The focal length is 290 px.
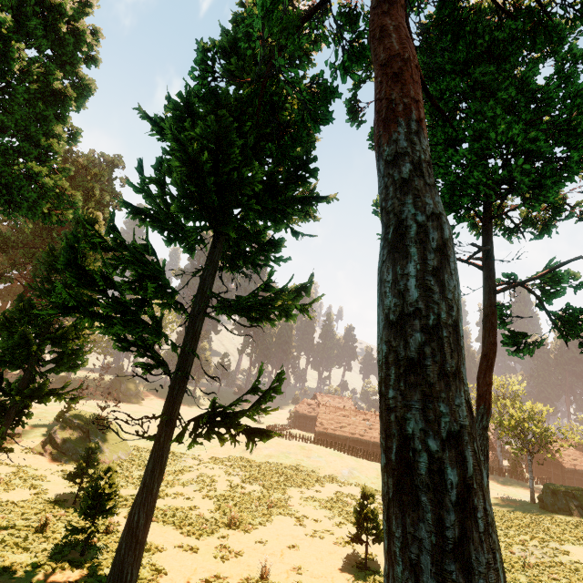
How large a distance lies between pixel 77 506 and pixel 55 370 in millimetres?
9879

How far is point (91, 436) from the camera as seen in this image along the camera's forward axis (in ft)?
90.3

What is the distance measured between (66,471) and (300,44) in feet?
106

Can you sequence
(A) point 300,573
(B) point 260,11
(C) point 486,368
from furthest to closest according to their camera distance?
1. (A) point 300,573
2. (C) point 486,368
3. (B) point 260,11

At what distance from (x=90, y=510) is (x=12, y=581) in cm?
309

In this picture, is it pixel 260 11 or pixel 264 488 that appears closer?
pixel 260 11

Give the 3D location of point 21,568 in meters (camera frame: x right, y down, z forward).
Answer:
(-10.11, 10.39, 10.91)

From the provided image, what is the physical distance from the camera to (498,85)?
1316cm

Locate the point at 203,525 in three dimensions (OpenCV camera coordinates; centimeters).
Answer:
(-531, 1412, 1761)

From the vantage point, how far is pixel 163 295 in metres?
13.4

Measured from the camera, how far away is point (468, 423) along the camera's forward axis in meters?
2.76

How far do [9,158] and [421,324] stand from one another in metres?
15.9

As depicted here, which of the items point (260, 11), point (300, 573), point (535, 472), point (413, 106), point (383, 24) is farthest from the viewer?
point (535, 472)

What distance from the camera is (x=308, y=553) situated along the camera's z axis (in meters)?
15.8

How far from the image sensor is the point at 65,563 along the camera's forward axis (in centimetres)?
1159

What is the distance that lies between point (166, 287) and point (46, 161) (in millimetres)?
6423

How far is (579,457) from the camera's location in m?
53.7

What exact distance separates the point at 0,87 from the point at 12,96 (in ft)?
1.78

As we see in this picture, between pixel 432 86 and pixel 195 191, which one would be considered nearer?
pixel 195 191

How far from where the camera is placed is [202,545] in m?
15.6

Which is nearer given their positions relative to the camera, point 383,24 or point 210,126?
point 383,24

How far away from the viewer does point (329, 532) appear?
61.1ft

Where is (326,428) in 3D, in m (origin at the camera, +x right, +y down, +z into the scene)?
(6.91, 27.01, 57.44)
